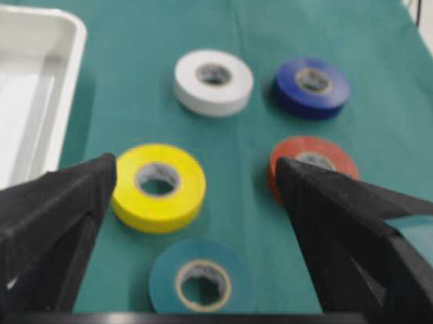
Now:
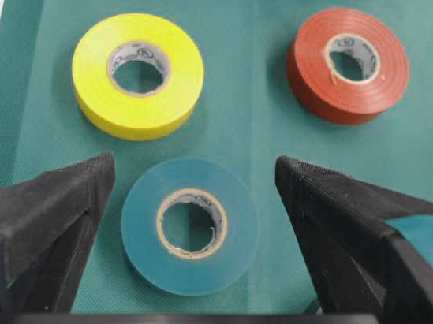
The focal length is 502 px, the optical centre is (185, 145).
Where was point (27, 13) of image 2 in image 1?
[74, 150]
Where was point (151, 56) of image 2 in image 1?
[166, 173]
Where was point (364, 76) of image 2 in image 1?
hidden
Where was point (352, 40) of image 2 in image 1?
[314, 157]
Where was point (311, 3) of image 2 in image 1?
[281, 136]
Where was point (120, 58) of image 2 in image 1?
[144, 176]
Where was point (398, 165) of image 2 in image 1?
hidden
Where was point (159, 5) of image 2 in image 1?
[170, 141]
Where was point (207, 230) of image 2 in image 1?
[215, 294]
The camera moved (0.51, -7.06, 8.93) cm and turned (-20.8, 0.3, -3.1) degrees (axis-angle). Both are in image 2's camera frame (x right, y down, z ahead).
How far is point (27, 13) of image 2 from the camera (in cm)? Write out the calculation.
In image 1: (74, 150)
Lens distortion: small
Corrected for the turn = (74, 150) rotated by (20.8, -0.3, 3.1) degrees = (69, -47)
Parallax in y = -47 - 13 = -60 px
Pixels from centre = -47 - 145 = -192 px
Depth = (focal length * move down - pixels from centre * move ahead) / parallax = (502 * (-7.06) - (-192) * 8.93) / (-60) = (-3544.12 - (-1714.56)) / (-60) = -1829.56 / (-60) = 30.5 cm
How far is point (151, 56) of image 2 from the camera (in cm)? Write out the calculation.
In image 1: (166, 173)
Lens distortion: small
Corrected for the turn = (166, 173) rotated by (20.8, -0.3, 3.1) degrees = (166, -15)
Parallax in y = -15 - 56 = -71 px
Pixels from centre = -15 - 145 = -160 px
Depth = (focal length * move down - pixels from centre * move ahead) / parallax = (502 * (-7.06) - (-160) * 8.93) / (-71) = (-3544.12 - (-1428.8)) / (-71) = -2115.32 / (-71) = 29.8 cm
